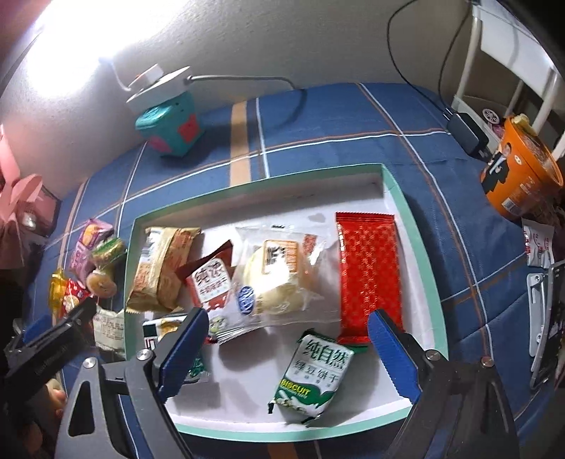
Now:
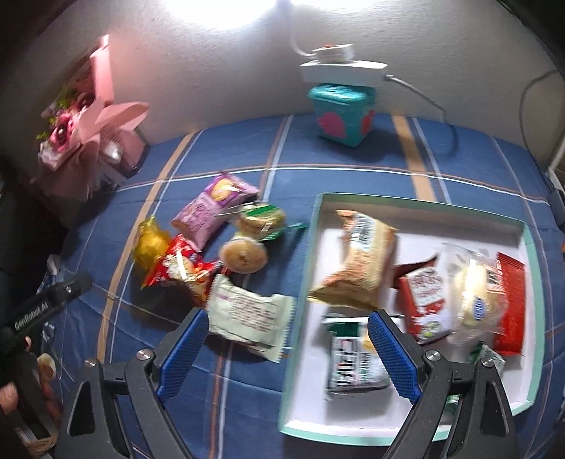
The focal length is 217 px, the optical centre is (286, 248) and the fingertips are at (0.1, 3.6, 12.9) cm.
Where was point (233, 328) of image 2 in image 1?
[104, 341]
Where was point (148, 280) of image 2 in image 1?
[60, 318]
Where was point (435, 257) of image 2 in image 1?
[231, 245]
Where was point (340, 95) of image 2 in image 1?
[151, 118]
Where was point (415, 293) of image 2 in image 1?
[199, 289]
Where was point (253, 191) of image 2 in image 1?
[109, 228]
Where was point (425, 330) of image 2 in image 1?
[211, 326]
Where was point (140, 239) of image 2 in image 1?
[52, 289]
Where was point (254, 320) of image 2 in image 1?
[111, 332]
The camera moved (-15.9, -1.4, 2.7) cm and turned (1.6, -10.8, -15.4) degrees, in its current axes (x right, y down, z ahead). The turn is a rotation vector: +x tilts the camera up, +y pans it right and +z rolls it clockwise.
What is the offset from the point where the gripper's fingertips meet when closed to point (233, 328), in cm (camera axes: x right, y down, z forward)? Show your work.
In image 1: (104, 341)
Lens distortion: too large to triangulate
Depth by eye ~ 18.8 cm
Right of the camera ~ -4.8 cm
Down from the camera ~ 7.4 cm
Offset = (right, down, depth) - fingertips = (-4.8, 7.4, 18.8) - (0.1, 3.6, 12.9) = (-4.9, 3.8, 5.9) cm
Between the fingers? no
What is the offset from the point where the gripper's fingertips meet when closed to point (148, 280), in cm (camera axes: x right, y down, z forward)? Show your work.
In image 1: (60, 318)
Lens distortion: too large to triangulate
Depth by eye ~ 20.9 cm
Right of the camera ~ -15.7 cm
Down from the camera ~ 3.6 cm
Offset = (right, down, depth) - fingertips = (-15.7, 3.6, 20.9) - (0.1, 3.6, 12.9) = (-15.8, 0.0, 8.0) cm
Between the fingers? no
